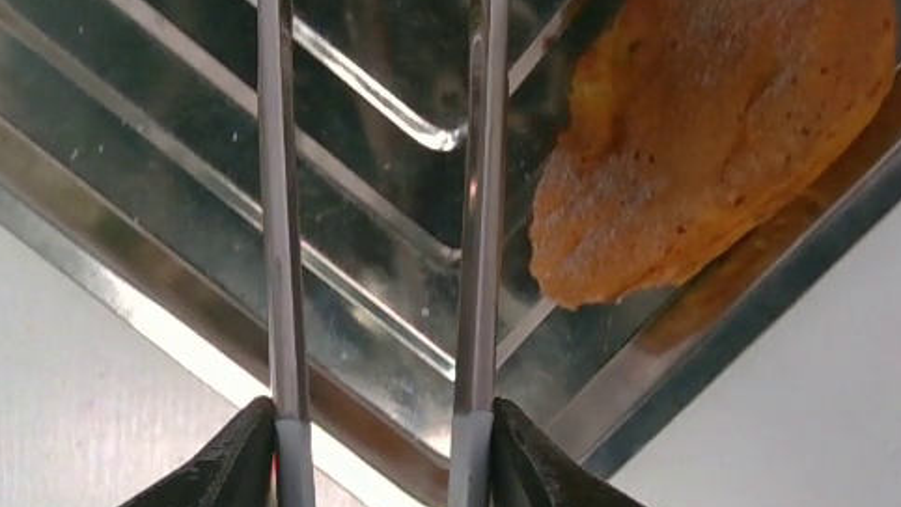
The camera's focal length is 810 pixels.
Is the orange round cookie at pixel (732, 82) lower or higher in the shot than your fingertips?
higher
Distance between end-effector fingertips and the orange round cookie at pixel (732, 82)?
10.0 centimeters
